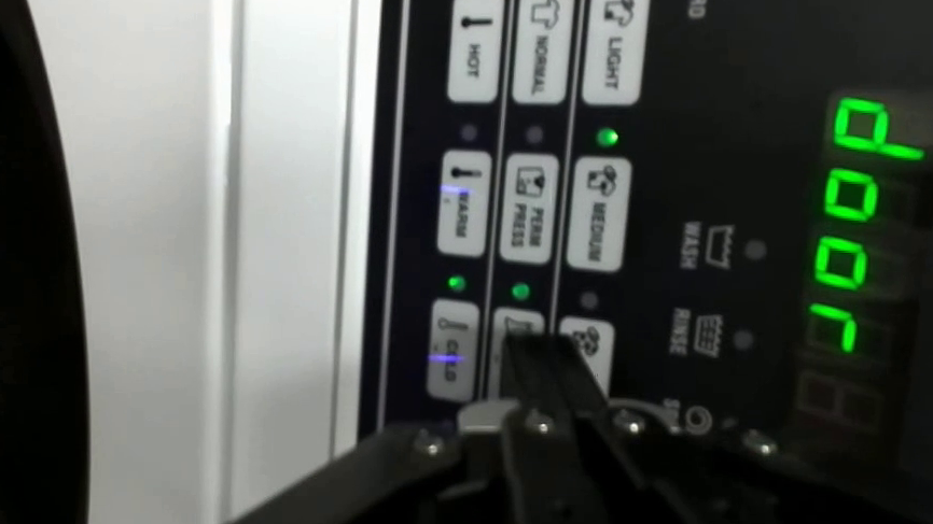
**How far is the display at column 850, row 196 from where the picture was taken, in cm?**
15.3 centimetres

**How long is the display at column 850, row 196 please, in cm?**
6.5 centimetres

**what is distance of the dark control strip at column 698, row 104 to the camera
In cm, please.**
16.6 centimetres

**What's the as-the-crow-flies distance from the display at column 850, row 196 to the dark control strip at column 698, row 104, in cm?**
3.5 centimetres

